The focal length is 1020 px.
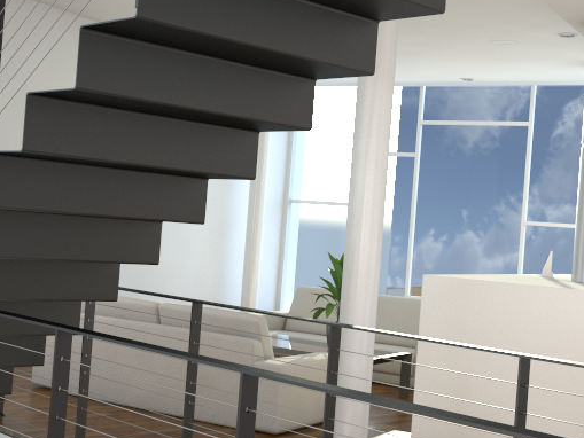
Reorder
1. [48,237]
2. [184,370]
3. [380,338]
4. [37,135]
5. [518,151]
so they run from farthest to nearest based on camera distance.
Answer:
[518,151]
[380,338]
[184,370]
[48,237]
[37,135]

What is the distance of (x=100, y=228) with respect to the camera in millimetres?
3624

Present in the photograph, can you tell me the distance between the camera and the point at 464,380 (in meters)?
4.55

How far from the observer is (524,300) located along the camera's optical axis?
4.44 meters

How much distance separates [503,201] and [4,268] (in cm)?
615

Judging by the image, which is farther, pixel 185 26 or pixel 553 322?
pixel 553 322

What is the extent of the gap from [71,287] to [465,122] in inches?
235

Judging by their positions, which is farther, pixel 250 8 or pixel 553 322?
pixel 553 322

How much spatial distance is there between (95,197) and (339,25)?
97 cm

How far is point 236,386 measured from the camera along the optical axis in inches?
197

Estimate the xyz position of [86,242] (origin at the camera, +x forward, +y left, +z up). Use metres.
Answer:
(3.59, 0.73, -0.08)

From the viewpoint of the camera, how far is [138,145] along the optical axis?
10.2 ft

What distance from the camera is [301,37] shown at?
2.91 meters

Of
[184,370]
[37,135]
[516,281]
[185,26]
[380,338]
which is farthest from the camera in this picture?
[380,338]

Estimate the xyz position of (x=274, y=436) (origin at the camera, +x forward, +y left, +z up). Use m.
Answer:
(4.92, 0.09, -1.05)

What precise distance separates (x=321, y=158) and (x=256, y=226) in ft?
4.14

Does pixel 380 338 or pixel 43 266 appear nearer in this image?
pixel 43 266

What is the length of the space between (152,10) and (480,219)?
6.93 m

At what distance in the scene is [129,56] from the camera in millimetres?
2780

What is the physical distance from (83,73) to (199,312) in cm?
136

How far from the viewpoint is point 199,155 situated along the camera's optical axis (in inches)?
130

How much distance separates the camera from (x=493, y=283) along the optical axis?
14.8 ft

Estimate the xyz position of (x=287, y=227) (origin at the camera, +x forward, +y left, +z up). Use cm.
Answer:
(999, 5, -8)
